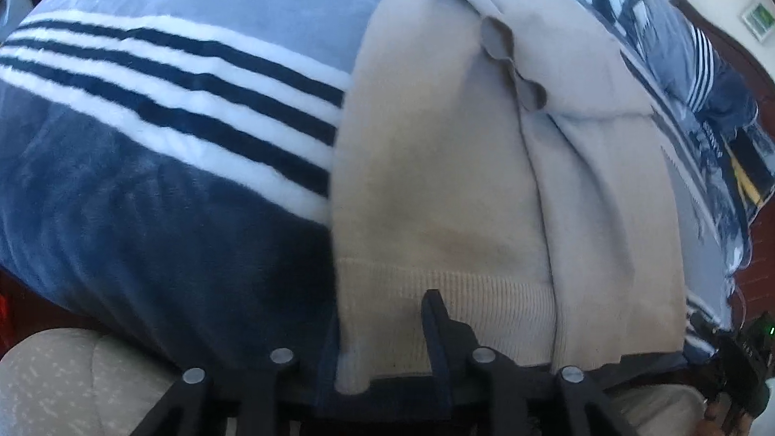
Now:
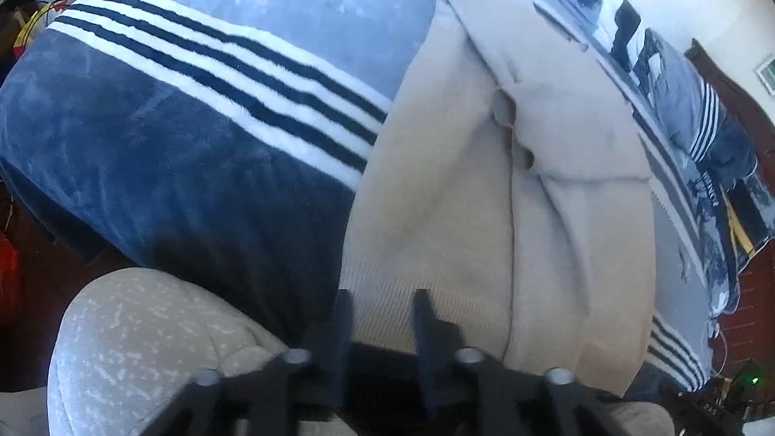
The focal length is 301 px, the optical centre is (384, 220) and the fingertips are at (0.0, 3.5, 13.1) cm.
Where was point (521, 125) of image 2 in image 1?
[522, 55]
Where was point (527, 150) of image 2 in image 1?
[535, 83]
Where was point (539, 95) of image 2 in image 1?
[532, 25]
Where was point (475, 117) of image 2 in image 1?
[464, 56]
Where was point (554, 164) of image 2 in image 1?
[565, 99]
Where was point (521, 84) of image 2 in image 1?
[508, 14]
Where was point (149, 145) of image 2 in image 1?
[36, 183]
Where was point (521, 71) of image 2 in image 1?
[505, 4]
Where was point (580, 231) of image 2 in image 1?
[607, 174]
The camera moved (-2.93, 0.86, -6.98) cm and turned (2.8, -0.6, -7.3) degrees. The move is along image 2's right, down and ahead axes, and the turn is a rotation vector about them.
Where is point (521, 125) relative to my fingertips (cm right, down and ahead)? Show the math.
Same point in image 1: (522, 55)
Lens distortion: too large to triangulate
Depth by eye ≈ 22.6 cm
Right of the camera ≈ 11.6 cm
Down from the camera ≈ -8.0 cm
From the fingertips = (right, down, depth) - fingertips = (11.6, -8.0, 22.6) - (0.0, 3.5, 13.1) = (11.6, -11.5, 9.5) cm
Between the fingers? no
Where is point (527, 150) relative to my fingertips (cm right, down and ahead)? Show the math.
Same point in image 1: (535, 83)
Lens distortion: too large to triangulate
Depth by eye ≈ 22.9 cm
Right of the camera ≈ 12.1 cm
Down from the camera ≈ -5.9 cm
From the fingertips = (right, down, depth) - fingertips = (12.1, -5.9, 22.9) - (0.0, 3.5, 13.1) = (12.1, -9.4, 9.8) cm
Between the fingers? no
